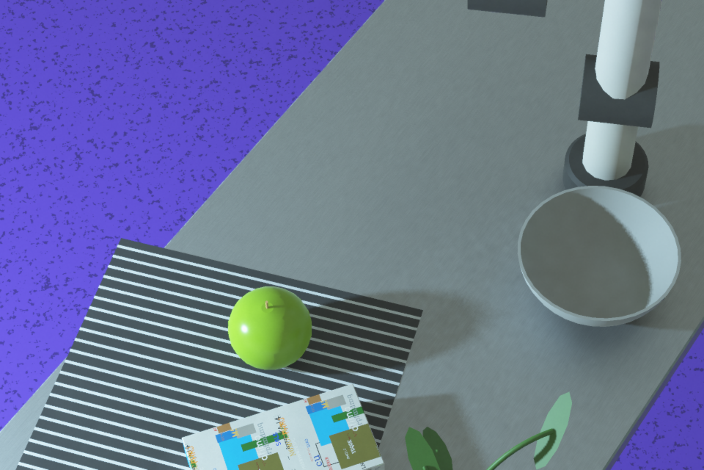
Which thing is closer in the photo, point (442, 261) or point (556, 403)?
point (556, 403)

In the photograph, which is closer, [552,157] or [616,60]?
[616,60]

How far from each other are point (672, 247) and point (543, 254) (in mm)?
128

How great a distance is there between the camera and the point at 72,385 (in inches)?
63.54

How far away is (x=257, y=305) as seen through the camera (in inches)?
61.95

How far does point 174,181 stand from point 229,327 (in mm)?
1136

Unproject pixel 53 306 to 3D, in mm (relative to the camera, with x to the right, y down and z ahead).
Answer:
(-461, 111, 2569)

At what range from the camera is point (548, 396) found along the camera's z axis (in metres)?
1.593

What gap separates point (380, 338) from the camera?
5.363 ft

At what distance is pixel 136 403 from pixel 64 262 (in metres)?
1.049

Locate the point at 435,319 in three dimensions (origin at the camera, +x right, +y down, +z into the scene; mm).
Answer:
(83, 83, 1646)

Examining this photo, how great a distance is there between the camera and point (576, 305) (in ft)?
5.396

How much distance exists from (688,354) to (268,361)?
3.565 ft

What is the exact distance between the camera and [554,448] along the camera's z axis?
1184mm

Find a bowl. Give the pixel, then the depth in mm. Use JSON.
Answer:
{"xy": [598, 255], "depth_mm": 1678}

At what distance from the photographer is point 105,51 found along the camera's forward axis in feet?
9.385

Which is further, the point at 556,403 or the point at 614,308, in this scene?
the point at 614,308

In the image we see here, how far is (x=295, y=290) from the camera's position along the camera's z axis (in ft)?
5.476
